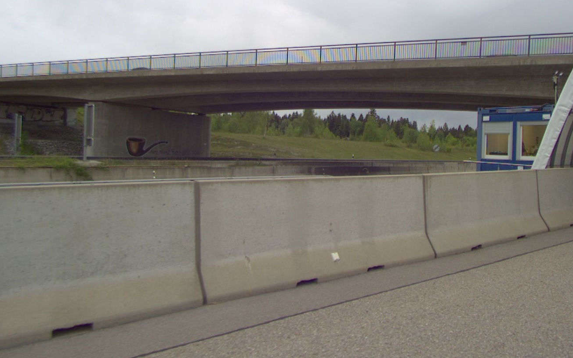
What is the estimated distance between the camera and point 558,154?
34.9ft

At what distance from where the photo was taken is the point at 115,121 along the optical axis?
41.7 metres

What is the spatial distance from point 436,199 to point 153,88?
3511 centimetres

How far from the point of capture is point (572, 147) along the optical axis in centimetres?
1108

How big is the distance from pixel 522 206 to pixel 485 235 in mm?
1526

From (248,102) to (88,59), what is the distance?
14523 millimetres

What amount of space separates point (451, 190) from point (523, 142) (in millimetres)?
12629

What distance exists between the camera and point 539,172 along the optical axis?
8.40 meters

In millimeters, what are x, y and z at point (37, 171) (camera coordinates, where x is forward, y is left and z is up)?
(20610, 11654, 386)

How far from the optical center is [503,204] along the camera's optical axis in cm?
757

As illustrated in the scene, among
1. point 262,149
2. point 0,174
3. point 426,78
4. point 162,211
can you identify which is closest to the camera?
point 162,211

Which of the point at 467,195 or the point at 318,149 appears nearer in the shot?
the point at 467,195

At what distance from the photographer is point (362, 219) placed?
5.61 metres

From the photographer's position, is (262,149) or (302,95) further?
(262,149)

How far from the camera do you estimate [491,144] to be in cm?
1531

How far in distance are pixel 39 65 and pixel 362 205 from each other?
148 feet

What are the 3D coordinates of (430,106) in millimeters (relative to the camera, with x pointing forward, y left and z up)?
(37447, -12682, 6079)

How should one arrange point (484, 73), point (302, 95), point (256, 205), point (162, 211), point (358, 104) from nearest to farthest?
point (162, 211)
point (256, 205)
point (484, 73)
point (302, 95)
point (358, 104)

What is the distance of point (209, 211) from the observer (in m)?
4.42

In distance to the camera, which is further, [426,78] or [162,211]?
[426,78]

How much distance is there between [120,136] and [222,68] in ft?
51.2

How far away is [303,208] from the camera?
16.7 ft

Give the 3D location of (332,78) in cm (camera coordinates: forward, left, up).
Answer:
(3049, -332, 692)
